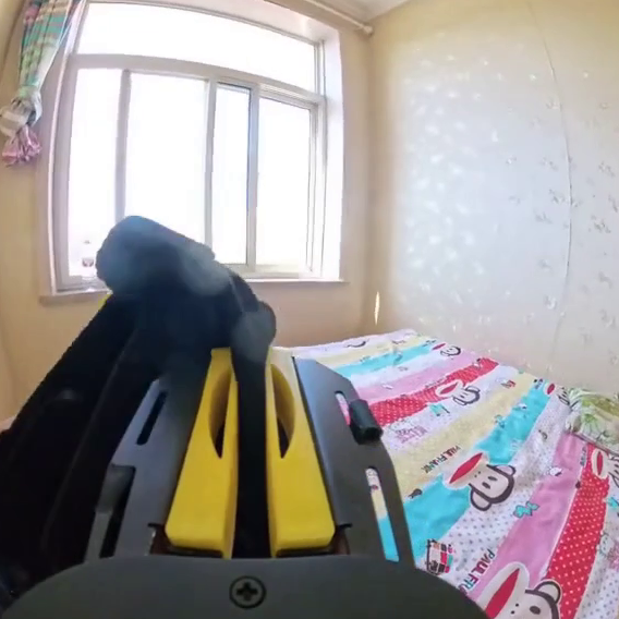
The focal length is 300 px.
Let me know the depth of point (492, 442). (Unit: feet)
2.6
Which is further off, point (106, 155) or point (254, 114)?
point (254, 114)
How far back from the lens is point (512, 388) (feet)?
3.9
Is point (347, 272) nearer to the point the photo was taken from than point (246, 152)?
no
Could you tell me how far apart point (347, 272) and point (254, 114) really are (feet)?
4.2
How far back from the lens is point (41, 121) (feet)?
3.3
